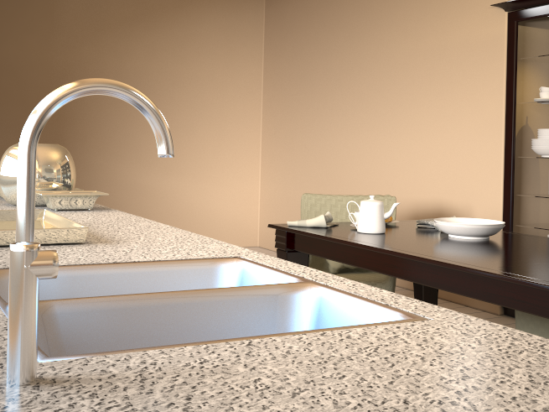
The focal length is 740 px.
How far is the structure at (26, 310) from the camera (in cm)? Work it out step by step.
Edges: (35, 243), (27, 383)
True size: about 11.6 cm
Size in pixels = sqrt((35 - 27)^2 + (383 - 243)^2) = 140 px
Depth = focal length * true size / size in pixels = 740 * 11.6 / 140 = 61.3 cm
